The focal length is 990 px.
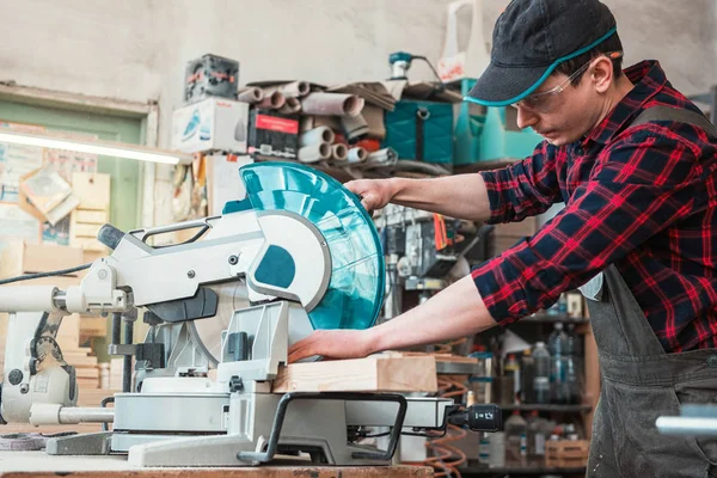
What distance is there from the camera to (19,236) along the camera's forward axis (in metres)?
4.93

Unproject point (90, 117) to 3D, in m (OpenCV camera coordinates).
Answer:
(-1.43, -0.65, 5.25)

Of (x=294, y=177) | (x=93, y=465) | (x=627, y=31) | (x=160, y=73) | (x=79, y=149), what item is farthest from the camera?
(x=627, y=31)

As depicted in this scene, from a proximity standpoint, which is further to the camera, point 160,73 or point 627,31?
point 627,31

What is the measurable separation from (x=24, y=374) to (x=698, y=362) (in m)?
1.25

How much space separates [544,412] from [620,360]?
15.3 ft

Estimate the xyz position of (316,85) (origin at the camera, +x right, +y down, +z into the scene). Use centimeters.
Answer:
(-22, -78, 504)

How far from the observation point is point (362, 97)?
5070 millimetres

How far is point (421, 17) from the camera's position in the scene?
20.2 feet

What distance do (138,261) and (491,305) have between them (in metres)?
0.70

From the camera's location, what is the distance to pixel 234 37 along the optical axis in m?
5.54

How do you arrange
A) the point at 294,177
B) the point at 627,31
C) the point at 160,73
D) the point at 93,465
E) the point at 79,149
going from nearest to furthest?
the point at 93,465 → the point at 294,177 → the point at 79,149 → the point at 160,73 → the point at 627,31

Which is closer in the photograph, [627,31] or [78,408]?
[78,408]

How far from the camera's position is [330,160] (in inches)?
197

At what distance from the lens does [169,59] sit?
17.6 feet

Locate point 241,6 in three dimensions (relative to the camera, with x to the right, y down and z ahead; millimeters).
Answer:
(-661, -1318, 5586)

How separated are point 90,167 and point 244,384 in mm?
3877

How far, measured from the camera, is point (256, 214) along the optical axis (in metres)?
1.75

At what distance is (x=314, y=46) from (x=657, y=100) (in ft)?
14.1

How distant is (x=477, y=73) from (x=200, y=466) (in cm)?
457

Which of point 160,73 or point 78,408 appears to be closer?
point 78,408

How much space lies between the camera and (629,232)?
4.84 feet

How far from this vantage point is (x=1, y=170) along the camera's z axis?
494cm
